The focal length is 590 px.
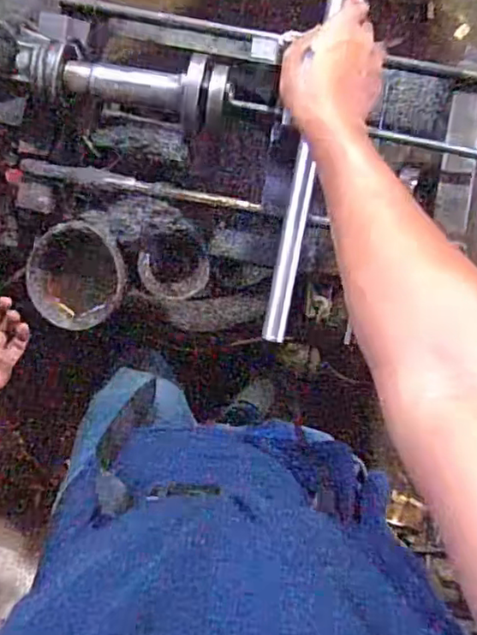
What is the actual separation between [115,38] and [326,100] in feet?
1.44

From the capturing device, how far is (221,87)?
1.973ft

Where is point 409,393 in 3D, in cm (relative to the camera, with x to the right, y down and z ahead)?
(8.8, 3.8, 30.7)

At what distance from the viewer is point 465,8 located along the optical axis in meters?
1.38

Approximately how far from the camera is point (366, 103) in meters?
0.46

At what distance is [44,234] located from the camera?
2.262ft

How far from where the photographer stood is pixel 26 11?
45.51 inches

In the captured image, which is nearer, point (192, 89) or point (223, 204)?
point (192, 89)

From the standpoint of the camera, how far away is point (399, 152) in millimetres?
736

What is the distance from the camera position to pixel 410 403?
30.5cm

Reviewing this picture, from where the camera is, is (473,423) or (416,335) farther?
(416,335)

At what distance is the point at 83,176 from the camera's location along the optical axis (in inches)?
26.21

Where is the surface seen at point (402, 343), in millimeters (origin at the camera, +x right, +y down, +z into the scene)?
(88, 13, 320)

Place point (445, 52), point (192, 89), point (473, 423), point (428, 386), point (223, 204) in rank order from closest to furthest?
point (473, 423) → point (428, 386) → point (192, 89) → point (223, 204) → point (445, 52)

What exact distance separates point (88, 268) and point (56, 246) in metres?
0.05

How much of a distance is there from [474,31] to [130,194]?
1.14 meters

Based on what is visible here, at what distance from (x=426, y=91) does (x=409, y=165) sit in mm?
107

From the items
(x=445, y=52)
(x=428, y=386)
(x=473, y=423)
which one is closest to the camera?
(x=473, y=423)

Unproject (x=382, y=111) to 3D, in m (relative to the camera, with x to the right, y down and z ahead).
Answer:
(0.186, -0.266, 0.740)

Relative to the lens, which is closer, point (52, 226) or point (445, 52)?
point (52, 226)

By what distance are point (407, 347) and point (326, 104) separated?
0.21 m

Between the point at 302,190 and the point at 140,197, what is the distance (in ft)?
0.87

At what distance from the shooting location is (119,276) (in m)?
0.70
